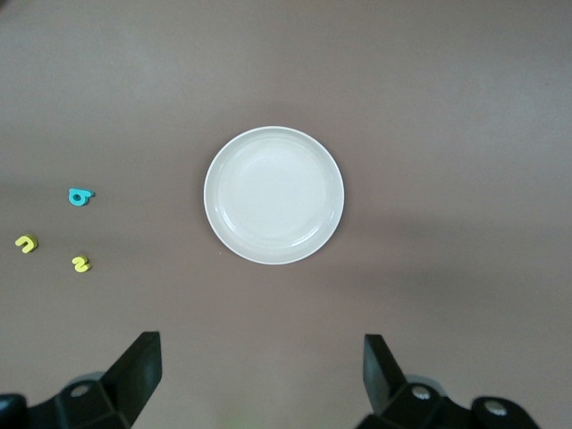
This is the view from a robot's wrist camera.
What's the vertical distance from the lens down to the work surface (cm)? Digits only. 50.9
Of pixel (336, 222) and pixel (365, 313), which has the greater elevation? pixel (336, 222)
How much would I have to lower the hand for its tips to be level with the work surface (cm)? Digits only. 36.3
